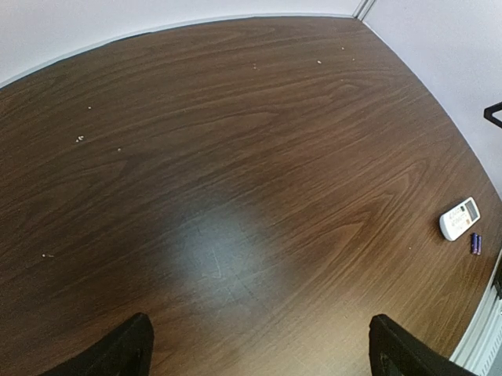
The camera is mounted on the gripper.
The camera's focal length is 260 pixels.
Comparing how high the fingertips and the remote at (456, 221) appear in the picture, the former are lower.
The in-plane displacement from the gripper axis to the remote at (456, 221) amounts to 32.3 cm to the right and 9.5 cm down.
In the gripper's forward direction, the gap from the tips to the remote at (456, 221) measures 24.2 cm.
